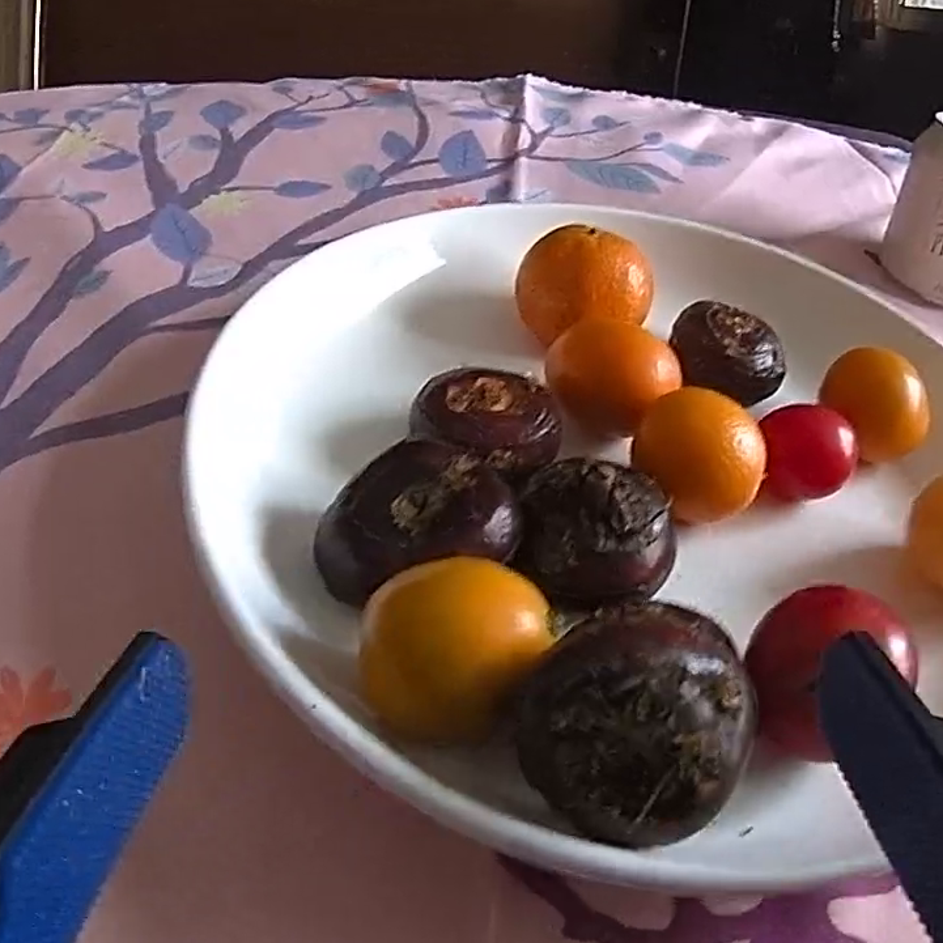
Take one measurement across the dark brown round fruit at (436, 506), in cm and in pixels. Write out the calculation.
True size ≈ 4.6 cm
Endpoints: (313, 544), (509, 484)
Size in pixels = √((509 − 313)² + (544 − 484)²) = 205 px
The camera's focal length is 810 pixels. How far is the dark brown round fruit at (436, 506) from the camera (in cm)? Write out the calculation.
Distance from the camera = focal length × true size / size in pixels = 810 × 4.6 / 205 = 18.2 cm
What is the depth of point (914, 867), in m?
0.073
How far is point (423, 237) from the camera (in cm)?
27.9
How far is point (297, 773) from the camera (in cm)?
15.5
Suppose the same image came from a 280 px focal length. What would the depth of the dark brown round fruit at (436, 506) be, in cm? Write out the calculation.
Distance from the camera = focal length × true size / size in pixels = 280 × 4.6 / 205 = 6.3 cm
